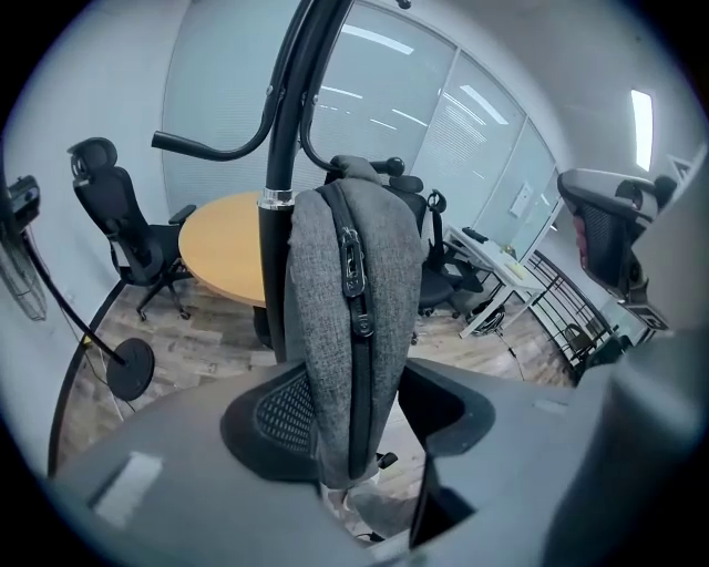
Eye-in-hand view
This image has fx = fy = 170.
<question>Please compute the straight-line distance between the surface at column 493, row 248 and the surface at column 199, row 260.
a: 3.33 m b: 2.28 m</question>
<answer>b</answer>
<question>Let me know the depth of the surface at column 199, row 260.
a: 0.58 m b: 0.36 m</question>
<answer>b</answer>
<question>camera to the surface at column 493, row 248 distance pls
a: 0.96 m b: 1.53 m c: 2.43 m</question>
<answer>b</answer>
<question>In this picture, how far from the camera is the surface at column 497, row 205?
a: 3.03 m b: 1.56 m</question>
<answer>b</answer>
